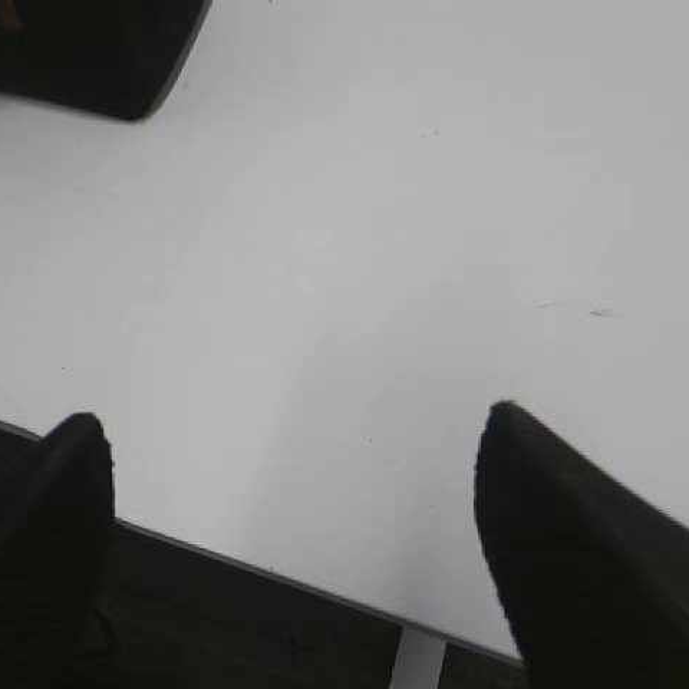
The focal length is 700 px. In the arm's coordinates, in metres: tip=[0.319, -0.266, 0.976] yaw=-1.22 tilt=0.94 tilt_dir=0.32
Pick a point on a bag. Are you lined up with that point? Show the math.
Bag: pixel (72, 49)
Going straight down, the gripper lands at: (272, 611)
Gap right in the image ≈ -0.113 m
Gap up in the image ≈ 0.288 m
Image right, in the arm's axes = (cos(yaw), sin(yaw)) = (cos(-1.22), sin(-1.22)) = (0.344, -0.939)
Image up, in the arm's axes = (-sin(yaw), cos(yaw)) = (0.939, 0.344)
Move = gap right × image right + gap up × image up = -0.113 × (0.344, -0.939) + 0.288 × (0.939, 0.344) = (0.232, 0.205) m
New position = tip + move = (0.319, -0.266) + (0.232, 0.205) = (0.551, -0.061) m
Distance to move = √(0.232² + 0.205²) = 0.310 m
Lined up (within 0.02 m)? 0.310 ≥ 0.02, so no
